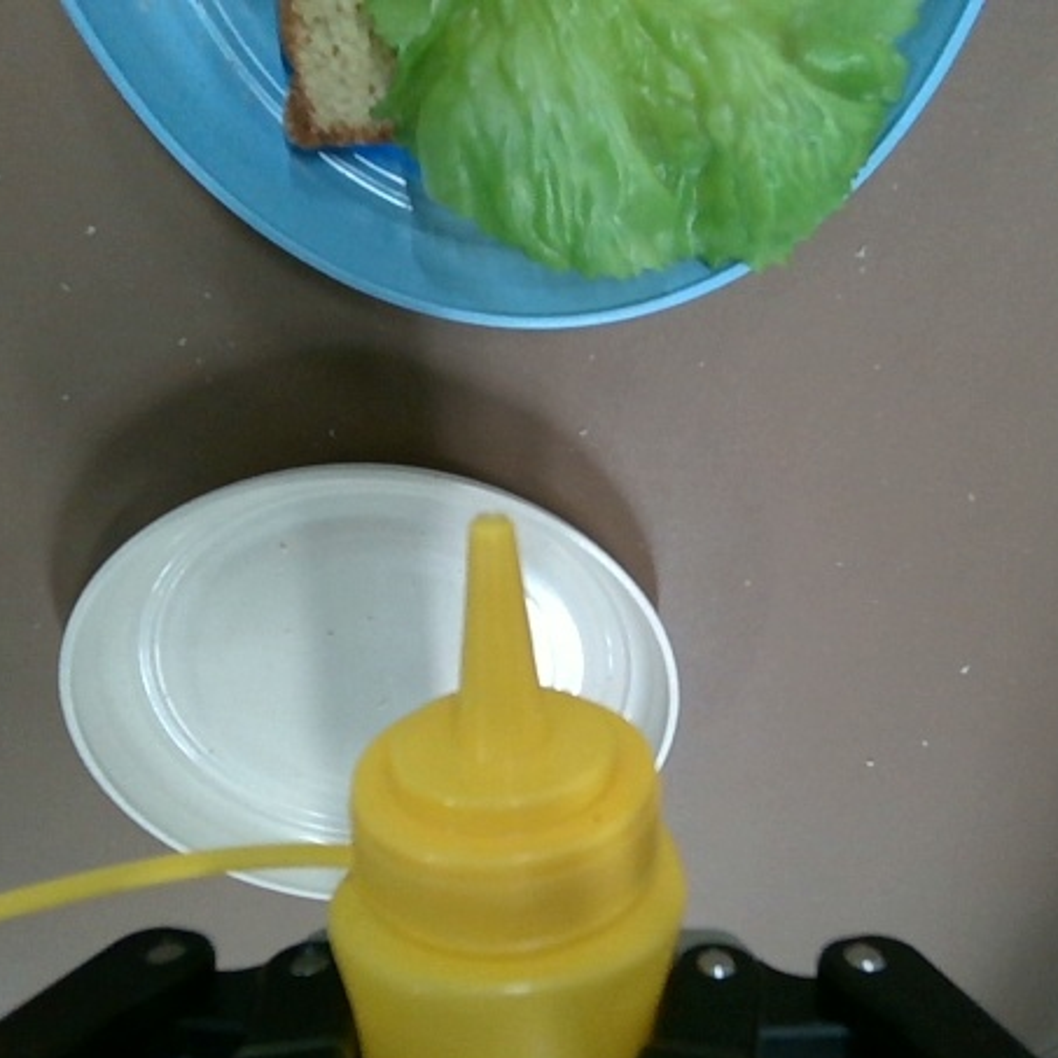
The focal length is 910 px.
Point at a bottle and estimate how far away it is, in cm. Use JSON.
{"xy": [507, 914], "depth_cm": 9.6}
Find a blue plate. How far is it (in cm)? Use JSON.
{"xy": [227, 141], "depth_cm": 20.1}
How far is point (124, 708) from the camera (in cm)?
29.9
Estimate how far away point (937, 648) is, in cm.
34.5
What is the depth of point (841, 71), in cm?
19.3
